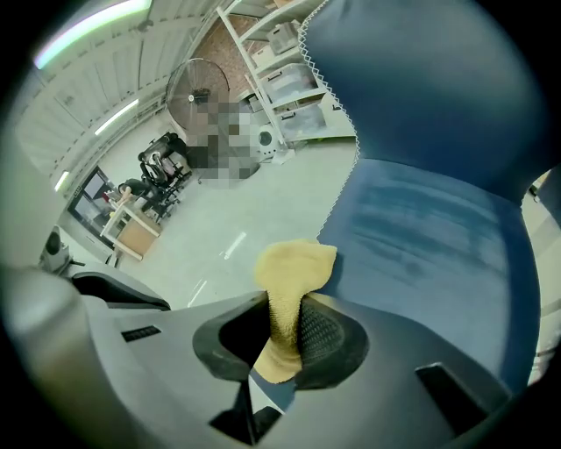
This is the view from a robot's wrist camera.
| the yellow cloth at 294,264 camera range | 0.109 metres. |
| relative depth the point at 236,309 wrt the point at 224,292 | -0.618 metres. |
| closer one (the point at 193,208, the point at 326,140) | The point at 326,140. |
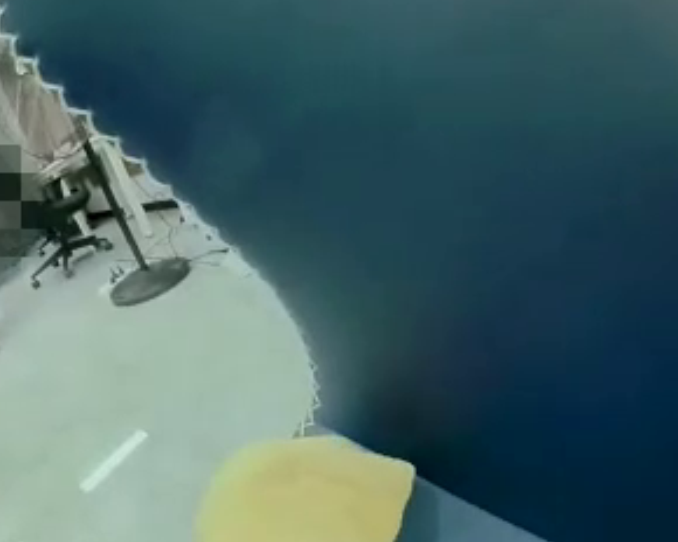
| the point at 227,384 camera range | 0.875 metres. |
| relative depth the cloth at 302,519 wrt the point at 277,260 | -0.029 metres. |
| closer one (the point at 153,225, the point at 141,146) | The point at 141,146. |
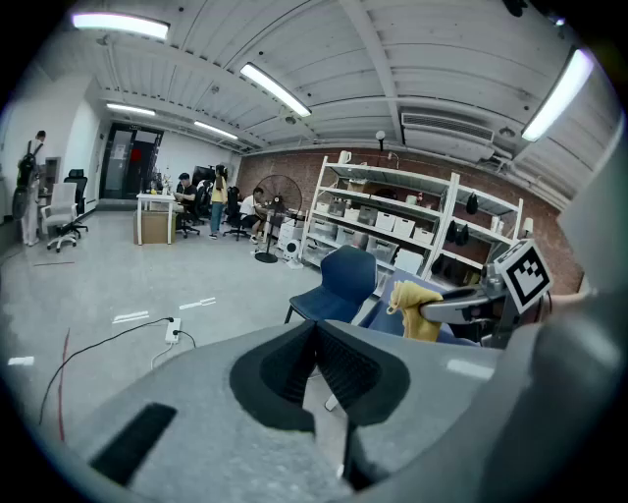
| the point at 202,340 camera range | 0.832 metres. |
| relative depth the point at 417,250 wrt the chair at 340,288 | 1.068 metres. |
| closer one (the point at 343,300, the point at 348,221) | The point at 343,300. |
